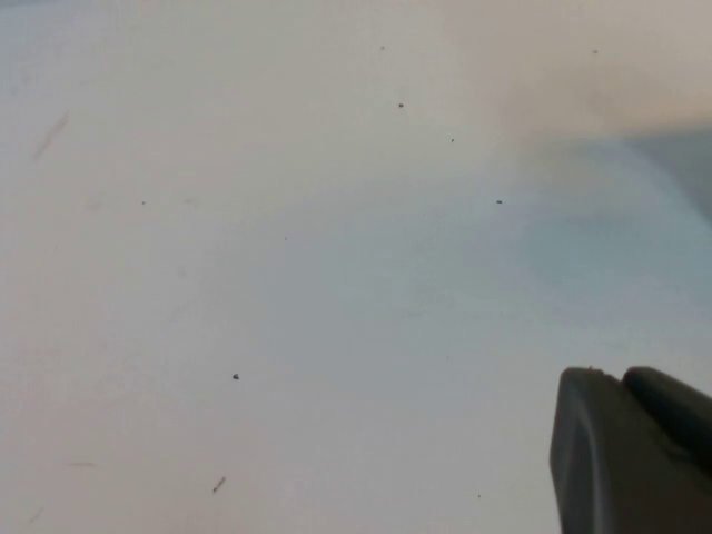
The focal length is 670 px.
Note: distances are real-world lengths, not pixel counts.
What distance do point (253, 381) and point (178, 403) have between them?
0.03 metres

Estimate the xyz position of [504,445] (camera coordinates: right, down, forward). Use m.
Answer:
(0.055, 0.061, 0.244)

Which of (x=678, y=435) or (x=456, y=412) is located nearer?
(x=678, y=435)

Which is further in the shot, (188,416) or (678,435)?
(188,416)

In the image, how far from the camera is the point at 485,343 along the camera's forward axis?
0.27m

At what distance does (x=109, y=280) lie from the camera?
326 mm

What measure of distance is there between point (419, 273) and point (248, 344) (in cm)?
8.2

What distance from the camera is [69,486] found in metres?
0.26

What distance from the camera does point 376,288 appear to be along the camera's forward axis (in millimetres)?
299

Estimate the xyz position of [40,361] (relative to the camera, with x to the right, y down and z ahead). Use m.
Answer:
(-0.138, 0.038, 0.301)

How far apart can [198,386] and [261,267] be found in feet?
0.22

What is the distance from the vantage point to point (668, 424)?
0.298 feet

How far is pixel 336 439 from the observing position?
256mm

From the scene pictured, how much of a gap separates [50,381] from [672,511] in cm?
27.8

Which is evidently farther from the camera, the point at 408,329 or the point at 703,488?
the point at 408,329

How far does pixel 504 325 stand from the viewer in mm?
277

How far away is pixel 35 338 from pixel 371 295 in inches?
6.11

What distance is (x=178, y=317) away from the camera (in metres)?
0.31

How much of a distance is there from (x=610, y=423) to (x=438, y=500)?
0.15 meters

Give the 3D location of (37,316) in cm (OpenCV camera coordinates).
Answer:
(-14.8, 1.9, 31.8)

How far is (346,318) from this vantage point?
0.29 m
